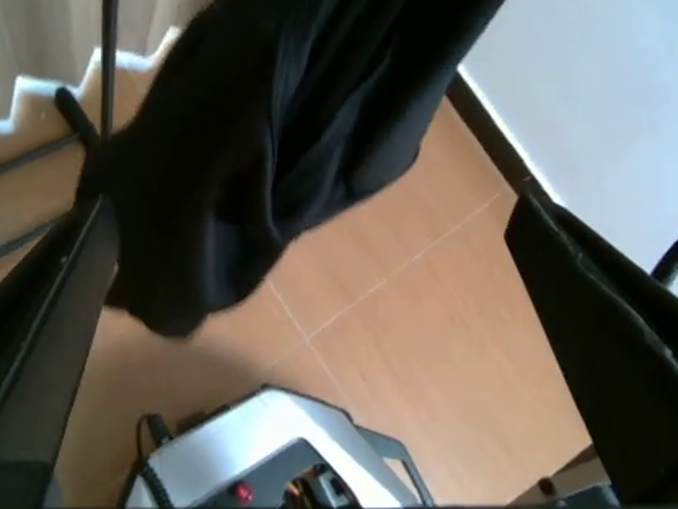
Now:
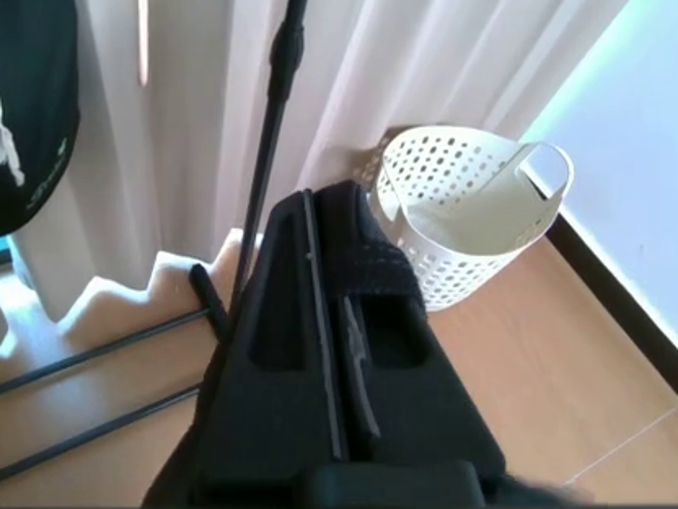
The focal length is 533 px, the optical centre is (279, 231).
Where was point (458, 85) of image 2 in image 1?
out of view
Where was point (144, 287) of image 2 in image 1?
[6, 116]
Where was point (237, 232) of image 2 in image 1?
[98, 52]
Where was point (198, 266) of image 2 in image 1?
[62, 90]
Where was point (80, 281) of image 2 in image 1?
out of view
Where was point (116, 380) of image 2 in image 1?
out of view
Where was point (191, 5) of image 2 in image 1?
out of view
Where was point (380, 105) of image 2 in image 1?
out of view
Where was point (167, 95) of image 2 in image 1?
out of view
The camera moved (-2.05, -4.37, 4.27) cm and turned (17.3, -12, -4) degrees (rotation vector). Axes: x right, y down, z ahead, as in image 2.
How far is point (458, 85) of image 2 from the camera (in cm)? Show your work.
Same point in image 1: out of view, so can't triangulate
Depth by eye ~ 120.3 cm
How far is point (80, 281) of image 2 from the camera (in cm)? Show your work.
Same point in image 1: out of view, so can't triangulate
Depth by eye ~ 115.2 cm
